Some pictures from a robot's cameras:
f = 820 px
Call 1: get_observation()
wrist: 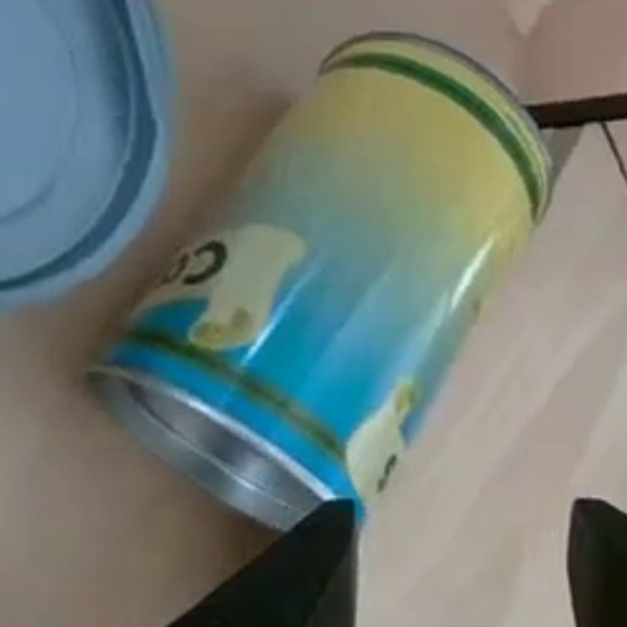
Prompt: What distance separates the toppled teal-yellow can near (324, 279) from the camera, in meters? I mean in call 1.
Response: 0.158 m

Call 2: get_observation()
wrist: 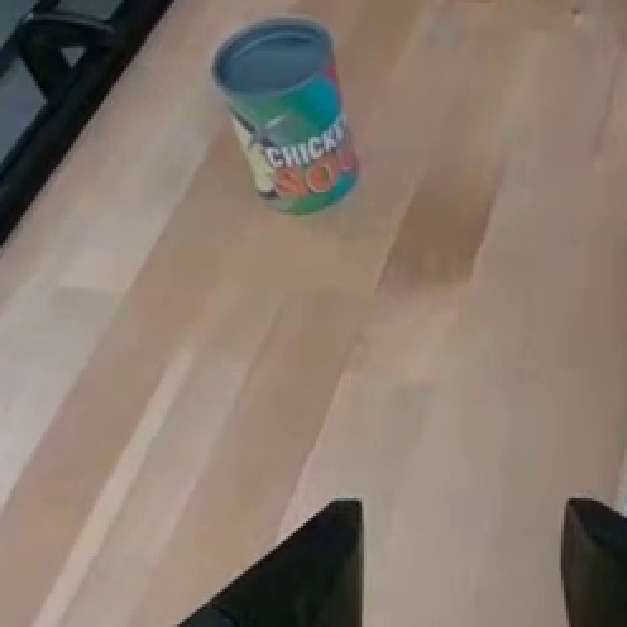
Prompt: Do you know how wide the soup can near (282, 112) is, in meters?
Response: 0.060 m

